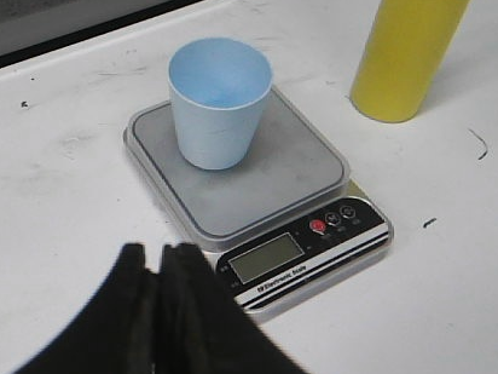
The distance between the camera and the cup at pixel (220, 78) comes out to 18 inches.
Judging from the image, the cup at pixel (220, 78) is about 4 inches long.
